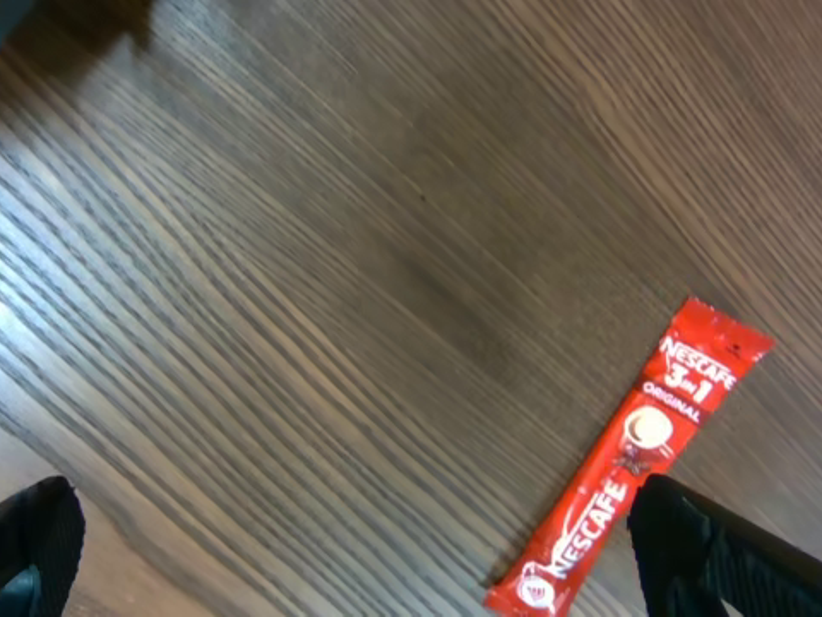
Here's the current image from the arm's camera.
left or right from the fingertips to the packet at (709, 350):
right
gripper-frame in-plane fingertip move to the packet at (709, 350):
right: 13.7 centimetres, down: 3.7 centimetres
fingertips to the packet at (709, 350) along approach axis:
11.7 centimetres
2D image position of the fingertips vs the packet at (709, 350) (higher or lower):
lower
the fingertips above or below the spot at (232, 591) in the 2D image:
above
